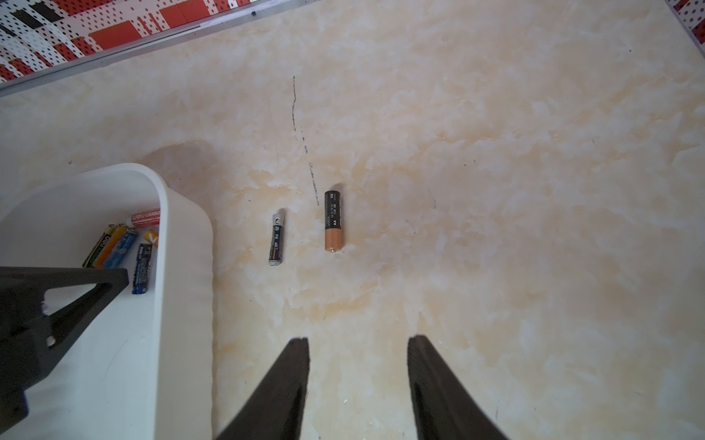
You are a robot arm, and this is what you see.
Give me the fingertip distance to the shallow white plastic storage box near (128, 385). Answer in cm. Format: JSON
Answer: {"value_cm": 23.9}
